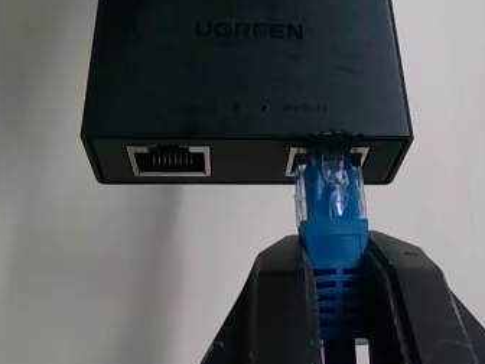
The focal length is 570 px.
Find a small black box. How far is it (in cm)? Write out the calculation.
Position in the image: (244, 55)
Edge pixels: (90, 62), (400, 62)
Apparent size = 400 − 90 = 310 px
True size ≈ 6.0 cm
Distance = focal length × true size / apparent size = 570 × 6.0 / 310 = 11.0 cm
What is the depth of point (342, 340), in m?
0.089
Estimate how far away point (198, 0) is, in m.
0.116
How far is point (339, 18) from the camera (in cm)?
11.8
